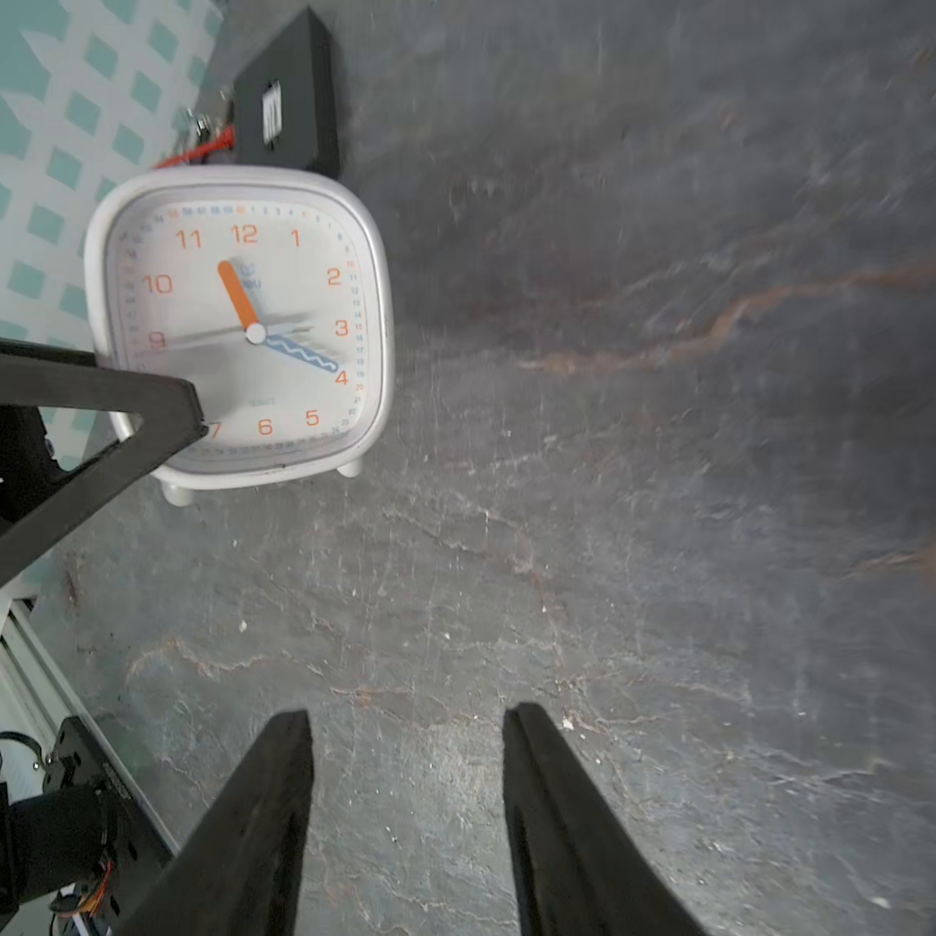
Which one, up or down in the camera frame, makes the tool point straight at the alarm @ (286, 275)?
Up.
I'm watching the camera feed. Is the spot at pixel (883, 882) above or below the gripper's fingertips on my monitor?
Below.
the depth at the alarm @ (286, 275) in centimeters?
18.5 centimetres.
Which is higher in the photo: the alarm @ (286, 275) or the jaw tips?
The alarm @ (286, 275).
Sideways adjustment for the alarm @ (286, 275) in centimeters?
Left by 4.4 centimetres.
